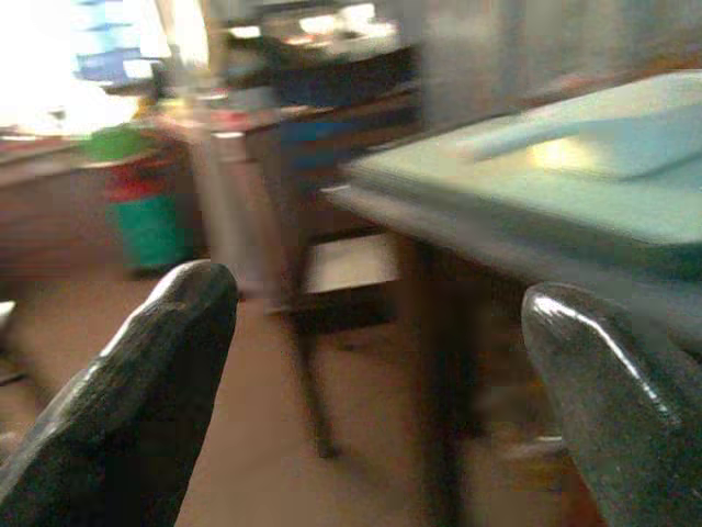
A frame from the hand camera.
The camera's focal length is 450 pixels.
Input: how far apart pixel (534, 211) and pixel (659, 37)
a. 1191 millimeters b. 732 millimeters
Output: b. 732 millimeters
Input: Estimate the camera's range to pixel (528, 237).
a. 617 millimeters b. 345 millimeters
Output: b. 345 millimeters
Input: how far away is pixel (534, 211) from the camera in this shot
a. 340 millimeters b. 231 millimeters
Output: a. 340 millimeters
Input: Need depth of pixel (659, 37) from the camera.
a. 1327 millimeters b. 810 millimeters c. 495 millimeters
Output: b. 810 millimeters
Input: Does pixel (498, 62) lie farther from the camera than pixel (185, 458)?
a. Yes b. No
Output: a. Yes
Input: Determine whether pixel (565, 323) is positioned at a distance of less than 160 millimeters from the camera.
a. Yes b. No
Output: a. Yes
